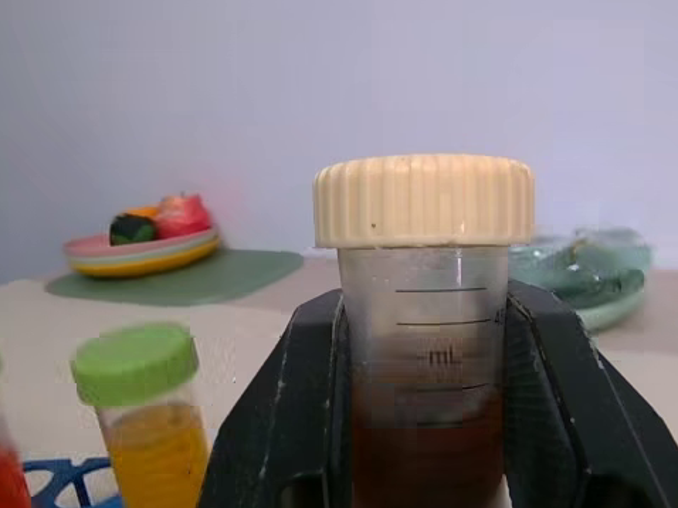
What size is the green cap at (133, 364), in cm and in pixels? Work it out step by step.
Actual size ~ 3.3 cm
Endpoints: (76, 379), (195, 349)
Apparent size = sqrt((195 - 76)**2 + (379 - 349)**2) = 123 px
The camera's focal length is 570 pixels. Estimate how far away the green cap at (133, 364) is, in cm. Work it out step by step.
Depth = focal length * actual size / apparent size = 570 * 3.3 / 123 = 15.3 cm
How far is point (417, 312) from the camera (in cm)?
7.9
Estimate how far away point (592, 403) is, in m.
0.065
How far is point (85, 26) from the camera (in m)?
0.813
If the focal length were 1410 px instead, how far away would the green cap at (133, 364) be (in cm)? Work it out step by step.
Depth = focal length * actual size / apparent size = 1410 * 3.3 / 123 = 37.8 cm
